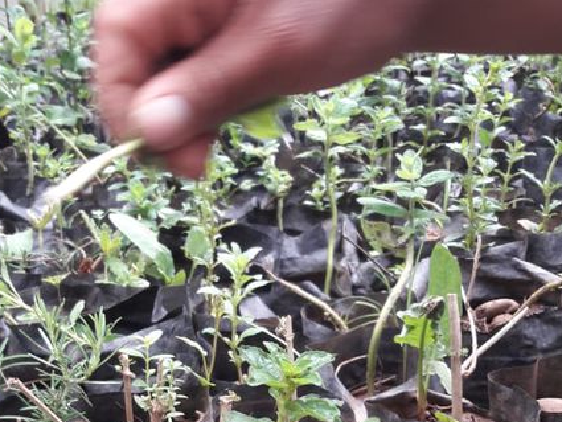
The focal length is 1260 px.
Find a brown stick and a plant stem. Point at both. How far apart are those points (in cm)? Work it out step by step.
Brown stick: at (455, 356), depth ≈ 62.7 cm
Plant stem: at (386, 314), depth ≈ 70.0 cm
Offset across the image ≈ 3.5 cm
Depth offset = 70.0 - 62.7 = 7.3 cm
Distance = √(offset across the image² + depth offset²) = √(3.5² + 7.3²) = 8.1 cm
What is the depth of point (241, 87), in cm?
38.2
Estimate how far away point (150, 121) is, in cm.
37.5
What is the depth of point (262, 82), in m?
0.385
